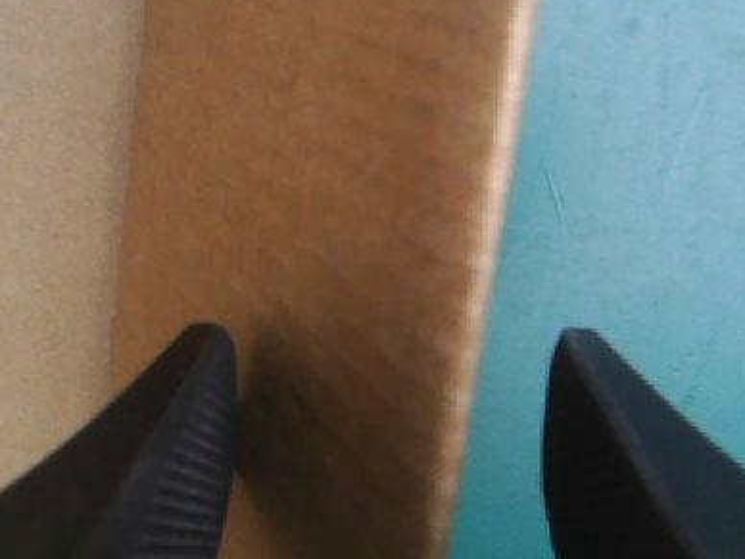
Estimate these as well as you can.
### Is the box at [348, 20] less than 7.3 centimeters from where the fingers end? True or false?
true

